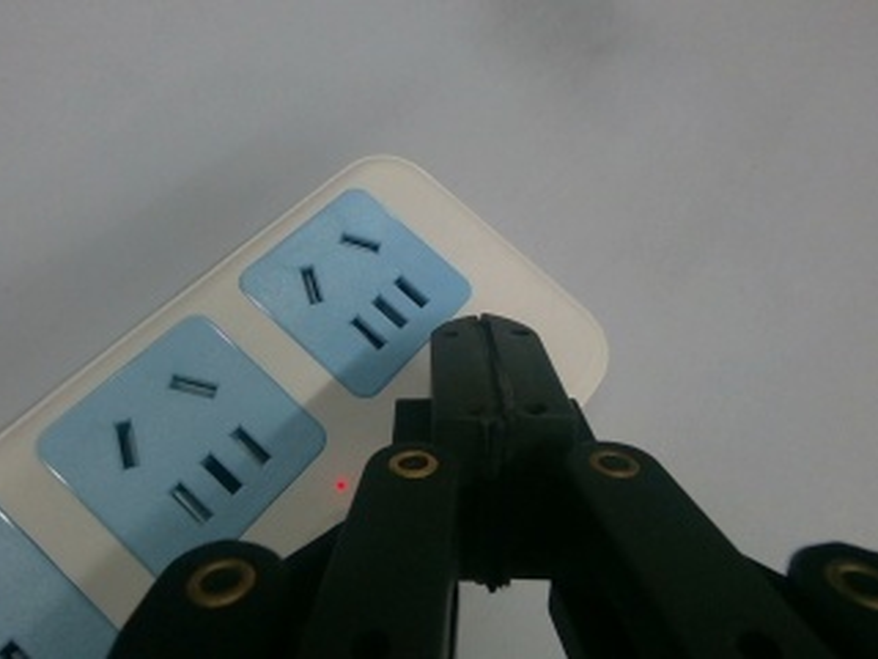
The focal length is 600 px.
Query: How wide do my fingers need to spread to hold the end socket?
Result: From the image, the width of the end socket is estimated at 34 mm.
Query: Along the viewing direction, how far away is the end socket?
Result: The camera sees the end socket at a depth of 115 mm.
